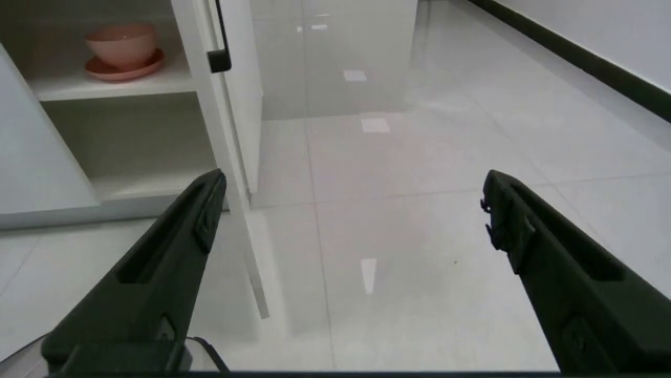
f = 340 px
which one is more distant pixel 322,343 or pixel 411,113
Pixel 411,113.

Estimate how far from the lens pixel 591,180 is.
Approx. 954 millimeters.

When you look at this picture and think about how far things are from the camera, which would you say is nearer, pixel 650,172 or pixel 43,272?
Pixel 43,272.

How far is it from pixel 115,99 over to pixel 322,343?
Approx. 903 millimeters.

Looking at this photo, what's the depth of pixel 115,99?
Approx. 1001 millimeters.

Tell me the distance between the camera and pixel 470,233.
Approx. 826 millimeters.

Using depth, how far is pixel 43,272 from pixel 470,233?
Approx. 982 millimeters.

